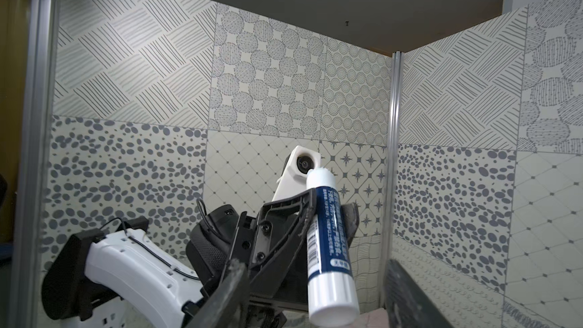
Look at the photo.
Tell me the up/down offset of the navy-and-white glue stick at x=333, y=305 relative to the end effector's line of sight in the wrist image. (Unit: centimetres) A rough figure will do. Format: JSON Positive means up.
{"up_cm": -2}
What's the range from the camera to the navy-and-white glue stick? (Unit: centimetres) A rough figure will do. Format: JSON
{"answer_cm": 11}
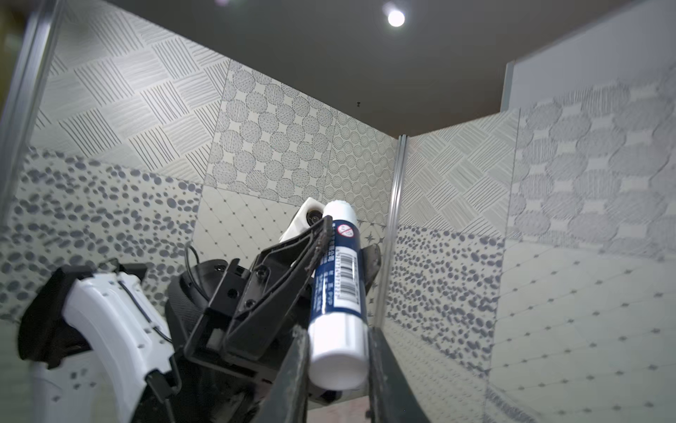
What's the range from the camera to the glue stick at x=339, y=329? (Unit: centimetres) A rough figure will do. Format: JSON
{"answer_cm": 8}
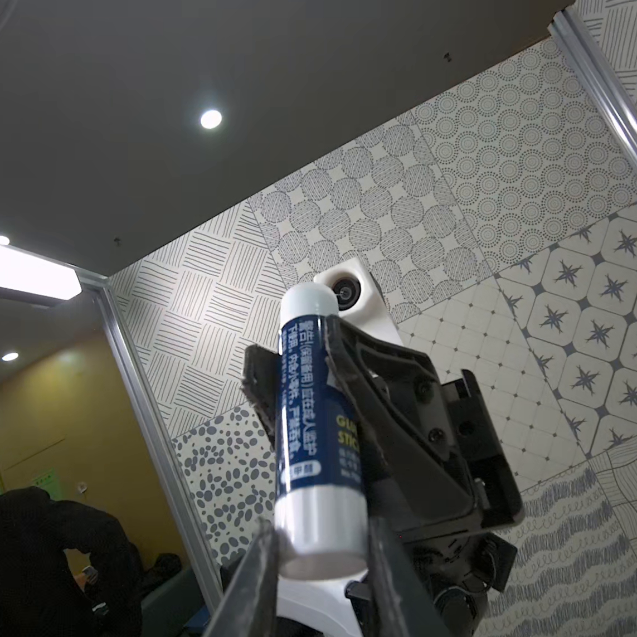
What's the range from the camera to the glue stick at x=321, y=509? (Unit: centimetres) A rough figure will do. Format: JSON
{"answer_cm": 9}
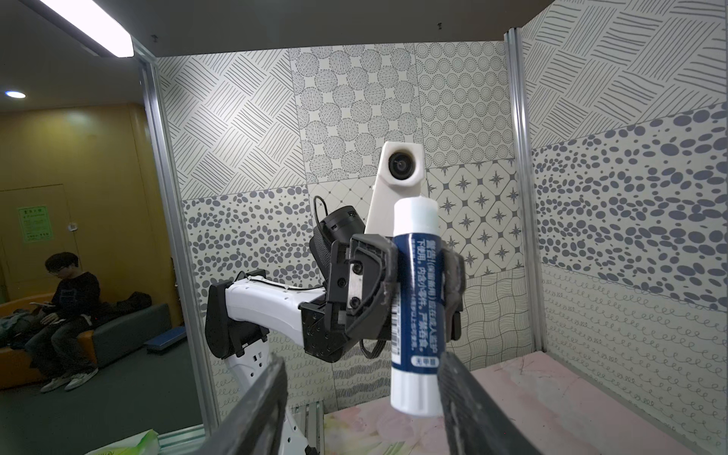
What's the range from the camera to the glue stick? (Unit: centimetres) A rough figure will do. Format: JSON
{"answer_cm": 11}
